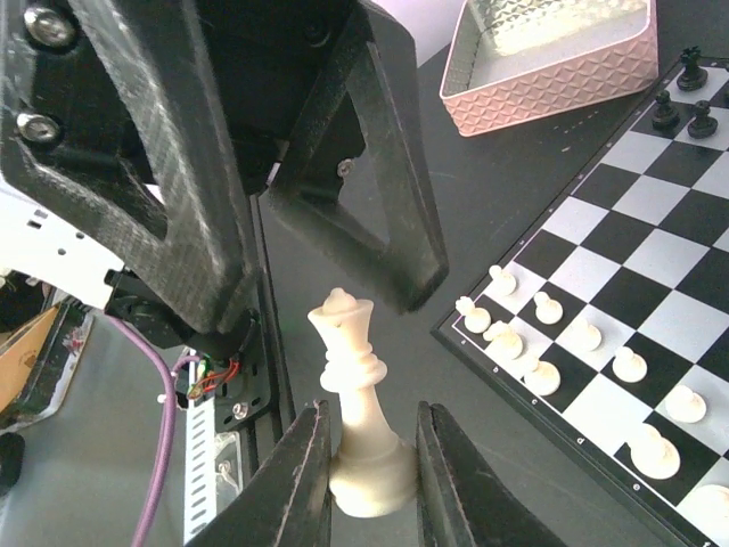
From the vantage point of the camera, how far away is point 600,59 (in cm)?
33.9

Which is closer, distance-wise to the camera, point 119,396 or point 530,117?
point 530,117

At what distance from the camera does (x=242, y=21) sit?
4.22 inches

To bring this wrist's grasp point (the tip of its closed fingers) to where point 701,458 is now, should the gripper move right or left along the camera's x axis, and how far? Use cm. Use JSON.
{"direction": "right", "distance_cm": 15.5}

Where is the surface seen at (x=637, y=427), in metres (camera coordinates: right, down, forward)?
(0.140, 0.077, 0.223)

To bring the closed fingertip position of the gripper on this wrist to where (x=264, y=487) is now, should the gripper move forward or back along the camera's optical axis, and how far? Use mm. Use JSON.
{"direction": "back", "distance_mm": 36}

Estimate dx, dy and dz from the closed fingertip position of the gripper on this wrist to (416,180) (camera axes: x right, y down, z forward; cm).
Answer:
(0.9, -5.4, 0.1)

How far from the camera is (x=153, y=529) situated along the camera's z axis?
1.338ft

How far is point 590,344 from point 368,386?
0.22 metres

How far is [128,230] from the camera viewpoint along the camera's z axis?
0.08m

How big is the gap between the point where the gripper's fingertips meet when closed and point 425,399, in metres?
0.23

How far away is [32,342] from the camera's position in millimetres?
643

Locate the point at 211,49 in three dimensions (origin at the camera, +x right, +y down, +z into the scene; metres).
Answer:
(-0.038, -0.057, 0.112)

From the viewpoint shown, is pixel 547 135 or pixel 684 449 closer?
pixel 684 449

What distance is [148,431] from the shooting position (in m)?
0.49

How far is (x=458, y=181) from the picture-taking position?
41.4cm

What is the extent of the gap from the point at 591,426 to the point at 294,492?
0.23 meters

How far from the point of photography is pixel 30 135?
0.09m

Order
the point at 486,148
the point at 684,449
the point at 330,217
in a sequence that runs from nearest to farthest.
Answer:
the point at 330,217
the point at 684,449
the point at 486,148

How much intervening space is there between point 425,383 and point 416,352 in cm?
2.7

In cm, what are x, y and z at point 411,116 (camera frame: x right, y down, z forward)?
(1.2, -3.8, 10.6)

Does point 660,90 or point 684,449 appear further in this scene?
point 660,90

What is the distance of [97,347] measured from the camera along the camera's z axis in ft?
2.23

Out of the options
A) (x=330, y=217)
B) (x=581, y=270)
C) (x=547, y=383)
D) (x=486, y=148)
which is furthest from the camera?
(x=486, y=148)

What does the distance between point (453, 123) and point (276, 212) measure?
37.3 centimetres

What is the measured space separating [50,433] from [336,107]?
711mm

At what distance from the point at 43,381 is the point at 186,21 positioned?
0.73 m
